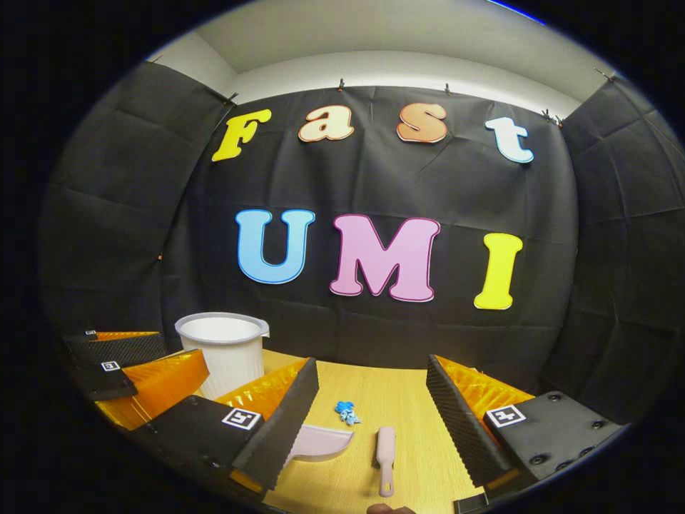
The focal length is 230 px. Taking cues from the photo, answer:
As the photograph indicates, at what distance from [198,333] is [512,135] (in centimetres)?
135.9

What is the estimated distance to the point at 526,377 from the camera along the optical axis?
22.62 inches

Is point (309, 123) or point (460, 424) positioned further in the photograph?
point (309, 123)

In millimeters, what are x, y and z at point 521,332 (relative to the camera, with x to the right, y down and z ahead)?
(645, 315, 600)

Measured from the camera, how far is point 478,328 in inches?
25.30

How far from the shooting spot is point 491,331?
63.0 cm

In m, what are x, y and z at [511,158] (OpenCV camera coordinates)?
(0.639, -0.452, 0.627)

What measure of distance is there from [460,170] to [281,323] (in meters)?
0.897

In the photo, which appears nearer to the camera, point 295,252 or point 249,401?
point 249,401

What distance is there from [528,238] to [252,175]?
1071 millimetres

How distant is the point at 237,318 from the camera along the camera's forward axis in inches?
22.04

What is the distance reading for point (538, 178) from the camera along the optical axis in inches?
23.48

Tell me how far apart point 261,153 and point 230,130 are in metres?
0.254

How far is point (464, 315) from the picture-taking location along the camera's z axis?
0.656m

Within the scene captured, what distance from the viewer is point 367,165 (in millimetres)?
727

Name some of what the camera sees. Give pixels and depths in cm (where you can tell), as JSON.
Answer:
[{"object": "dustpan", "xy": [322, 440]}, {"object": "tabletop", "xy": [404, 400], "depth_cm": 51.7}]

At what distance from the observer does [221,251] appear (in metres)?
0.813
